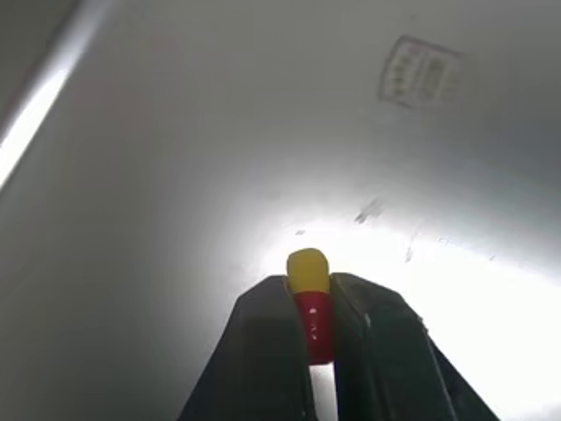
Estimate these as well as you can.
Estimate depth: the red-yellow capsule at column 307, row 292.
9.4 cm

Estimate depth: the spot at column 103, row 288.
13.8 cm

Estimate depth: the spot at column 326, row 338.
9.0 cm

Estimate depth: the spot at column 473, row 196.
14.5 cm

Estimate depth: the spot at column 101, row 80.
16.1 cm

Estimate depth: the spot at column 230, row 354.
7.4 cm

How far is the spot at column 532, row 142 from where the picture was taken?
15.0 cm

